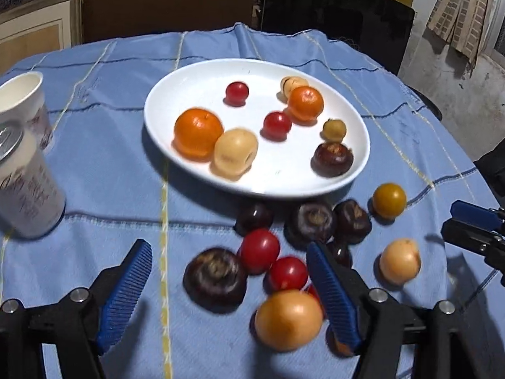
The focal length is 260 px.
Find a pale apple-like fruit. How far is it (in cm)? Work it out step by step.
Position in the image: (235, 152)
Endpoints: (214, 145), (252, 161)
Size in the image = sqrt((252 - 214)^2 + (161 - 145)^2) = 41 px
Physical size: about 3.7 cm
Distance = focal length * physical size / size in the image = 260 * 3.7 / 41 = 23.5 cm
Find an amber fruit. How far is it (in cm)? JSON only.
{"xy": [288, 319], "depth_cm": 13.9}
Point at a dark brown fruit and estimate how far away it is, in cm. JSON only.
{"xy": [333, 159], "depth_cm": 23.7}
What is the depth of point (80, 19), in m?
0.873
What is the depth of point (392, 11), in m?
1.027
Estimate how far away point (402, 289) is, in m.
0.183
